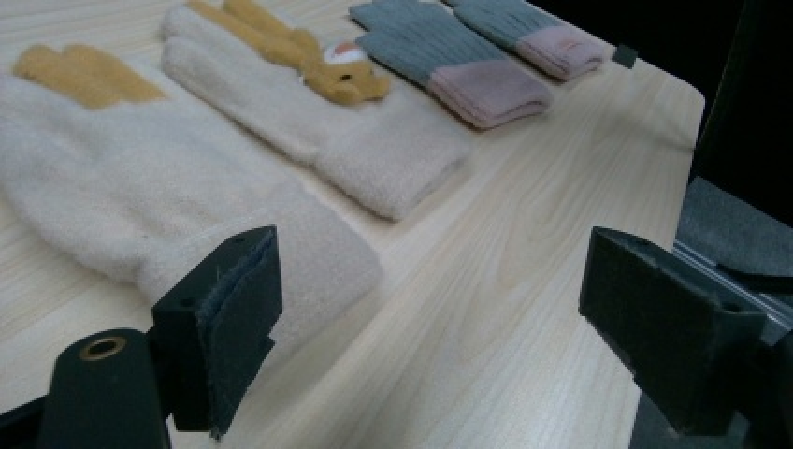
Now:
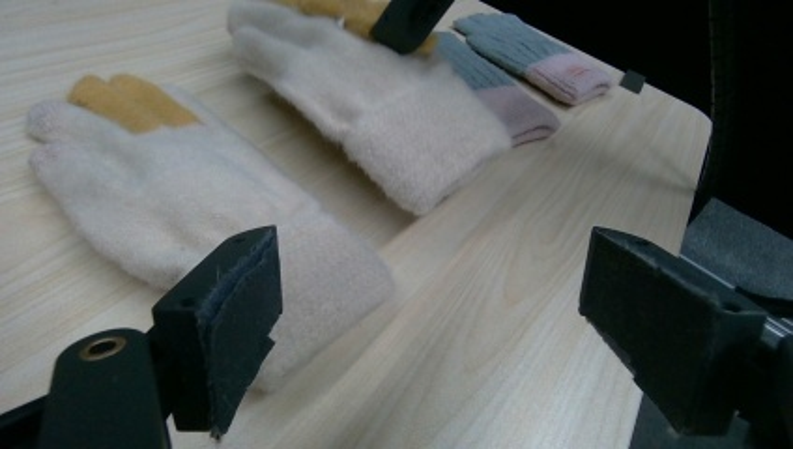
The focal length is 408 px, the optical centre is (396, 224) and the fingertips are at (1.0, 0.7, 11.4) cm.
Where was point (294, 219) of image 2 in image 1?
[272, 202]
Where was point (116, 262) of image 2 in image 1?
[69, 253]
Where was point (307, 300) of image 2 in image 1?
[287, 290]
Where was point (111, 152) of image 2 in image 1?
[63, 130]
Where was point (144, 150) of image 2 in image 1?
[102, 128]
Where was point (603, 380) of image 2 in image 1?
[603, 366]
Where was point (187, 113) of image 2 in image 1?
[152, 87]
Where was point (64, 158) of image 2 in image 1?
[7, 136]
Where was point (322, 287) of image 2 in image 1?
[303, 275]
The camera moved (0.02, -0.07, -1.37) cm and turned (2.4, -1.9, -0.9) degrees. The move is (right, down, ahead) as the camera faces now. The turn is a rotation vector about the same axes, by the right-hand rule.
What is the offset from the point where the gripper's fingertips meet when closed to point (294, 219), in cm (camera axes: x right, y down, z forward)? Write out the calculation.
In image 1: (272, 202)
Lens distortion: small
With the camera's turn undone = (272, 202) rotated by (-2.4, 1.9, 0.9) degrees = (287, 217)
Disparity in x = 287 − 294 = -7 px, too small to triangulate
Estimated depth ≈ 17.8 cm
Right of the camera = (x − centre x) × depth / focal length = (294 − 396) × 17.8 / 408 = -4.5 cm
Down from the camera = (y − centre y) × depth / focal length = (219 − 224) × 17.8 / 408 = -0.2 cm
From the fingertips = (right, down, depth) − fingertips = (-4.5, -0.2, 17.8) − (1.0, 0.7, 11.4) = (-5.5, -0.9, 6.4) cm
Would the fingertips close on that exact spot? no
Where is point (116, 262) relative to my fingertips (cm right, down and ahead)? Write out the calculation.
In image 1: (69, 253)
Lens distortion: small
With the camera's turn undone = (69, 253) rotated by (-2.4, 1.9, 0.9) degrees = (89, 264)
Disparity in x = 89 − 116 = -27 px
Pixels from centre = 89 − 396 = -307 px
Depth = (focal length × move right − pixels from centre × move ahead) / disparity = (408 × 0.02 − (-307) × (-1.37)) / (-27) = (8.16 − 420.59) / (-27) = -412.43 / (-27) = 15.3 cm
Right of the camera = (x − centre x) × depth / focal length = (116 − 396) × 15.3 / 408 = -10.5 cm
Down from the camera = (y − centre y) × depth / focal length = (262 − 224) × 15.3 / 408 = 1.4 cm
From the fingertips = (right, down, depth) − fingertips = (-10.5, 1.4, 15.3) − (1.0, 0.7, 11.4) = (-11.5, 0.7, 3.9) cm
Would the fingertips close on that exact spot? no
